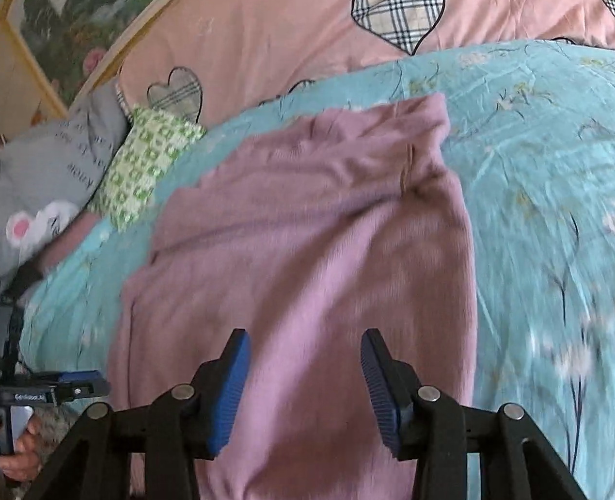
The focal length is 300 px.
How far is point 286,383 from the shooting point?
0.637 feet

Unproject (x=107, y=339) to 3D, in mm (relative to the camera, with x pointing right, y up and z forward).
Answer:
(-292, -127, 350)

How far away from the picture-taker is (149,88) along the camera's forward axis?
25.48 inches

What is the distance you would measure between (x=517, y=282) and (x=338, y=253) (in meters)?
0.147

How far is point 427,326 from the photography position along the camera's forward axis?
0.544 feet

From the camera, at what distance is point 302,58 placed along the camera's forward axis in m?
0.536

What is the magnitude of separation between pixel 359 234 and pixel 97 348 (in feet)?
1.319

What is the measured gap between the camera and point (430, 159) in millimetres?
269

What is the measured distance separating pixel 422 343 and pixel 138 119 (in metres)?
0.873

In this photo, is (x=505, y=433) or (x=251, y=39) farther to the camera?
(x=251, y=39)

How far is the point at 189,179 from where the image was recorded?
59.4cm

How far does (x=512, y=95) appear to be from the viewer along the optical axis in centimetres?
29.0

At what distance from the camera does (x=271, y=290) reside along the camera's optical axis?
0.871ft

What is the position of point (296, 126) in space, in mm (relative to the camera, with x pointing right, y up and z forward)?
(-18, 201, 458)

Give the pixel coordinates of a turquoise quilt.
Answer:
[574, 192]

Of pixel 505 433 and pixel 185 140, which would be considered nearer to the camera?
pixel 505 433

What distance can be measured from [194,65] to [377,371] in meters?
0.743

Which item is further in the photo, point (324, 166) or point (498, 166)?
point (324, 166)
